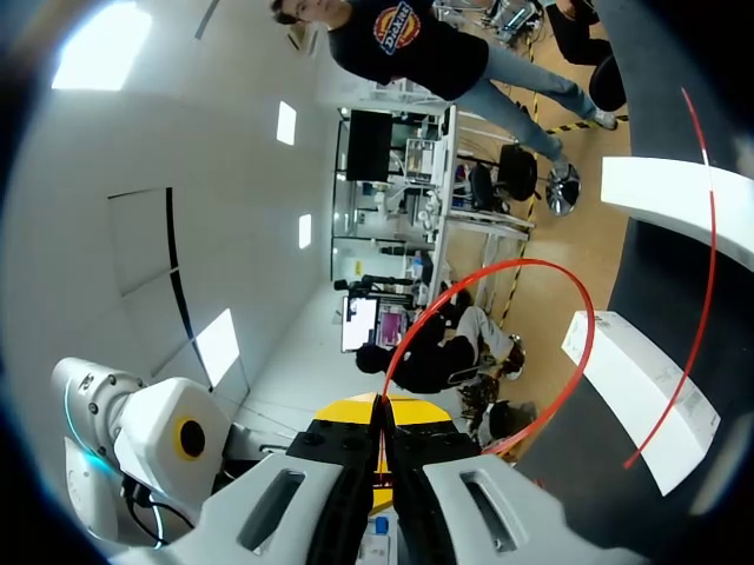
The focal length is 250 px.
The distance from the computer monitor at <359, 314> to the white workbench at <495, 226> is 1457 millimetres.
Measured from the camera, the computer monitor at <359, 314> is 2379 millimetres away.
